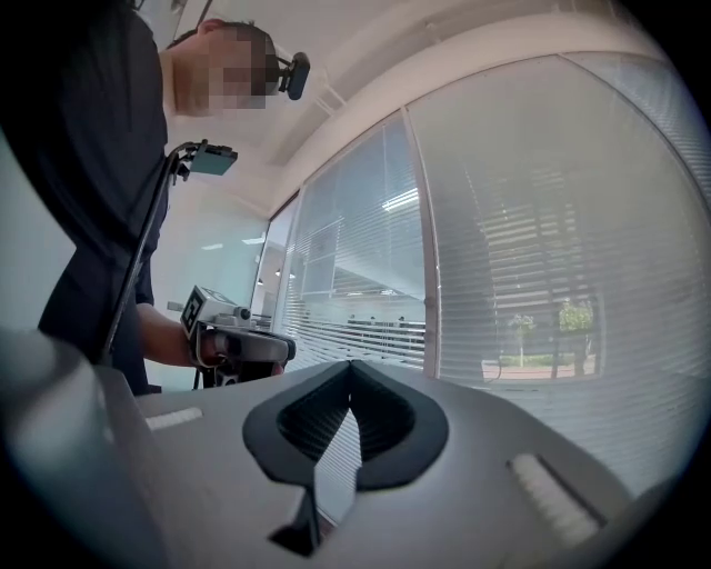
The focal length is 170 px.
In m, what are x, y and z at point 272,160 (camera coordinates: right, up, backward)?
(-1.108, 1.645, -1.894)

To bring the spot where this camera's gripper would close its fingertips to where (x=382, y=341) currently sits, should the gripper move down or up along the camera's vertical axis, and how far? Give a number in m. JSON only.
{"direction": "down", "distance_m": 0.152}

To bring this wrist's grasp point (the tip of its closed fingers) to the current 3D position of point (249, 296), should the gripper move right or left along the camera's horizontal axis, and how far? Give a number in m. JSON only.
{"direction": "left", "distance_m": 1.123}

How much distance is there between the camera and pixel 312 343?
0.779 m

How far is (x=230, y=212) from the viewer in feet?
4.925

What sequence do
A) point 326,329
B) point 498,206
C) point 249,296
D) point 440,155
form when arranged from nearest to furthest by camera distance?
point 498,206, point 440,155, point 326,329, point 249,296

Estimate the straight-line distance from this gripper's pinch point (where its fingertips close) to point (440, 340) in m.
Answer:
0.361

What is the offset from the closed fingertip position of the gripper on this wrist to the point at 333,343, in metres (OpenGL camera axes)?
(-0.074, -0.223, -0.576)

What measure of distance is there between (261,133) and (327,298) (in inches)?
86.54

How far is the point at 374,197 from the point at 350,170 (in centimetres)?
35.4

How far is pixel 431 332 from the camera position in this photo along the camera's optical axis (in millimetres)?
393

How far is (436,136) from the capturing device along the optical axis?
1.584 feet

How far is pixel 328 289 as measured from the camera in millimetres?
779

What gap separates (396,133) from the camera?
66.4 cm

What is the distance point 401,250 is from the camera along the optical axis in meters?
0.540

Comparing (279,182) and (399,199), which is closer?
(399,199)

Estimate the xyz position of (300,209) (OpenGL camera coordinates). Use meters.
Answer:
(-0.409, 0.547, -1.221)

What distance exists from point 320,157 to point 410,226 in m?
1.140

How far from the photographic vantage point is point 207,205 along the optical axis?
1308 millimetres

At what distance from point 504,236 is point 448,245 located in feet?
0.474

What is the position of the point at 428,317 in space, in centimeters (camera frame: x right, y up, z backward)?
(19.8, -10.0, -40.9)

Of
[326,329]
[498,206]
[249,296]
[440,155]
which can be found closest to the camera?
[498,206]

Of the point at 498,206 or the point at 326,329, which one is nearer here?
the point at 498,206

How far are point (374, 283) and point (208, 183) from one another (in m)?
2.167

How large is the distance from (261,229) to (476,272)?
6.767 feet

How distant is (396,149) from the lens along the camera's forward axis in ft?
2.124
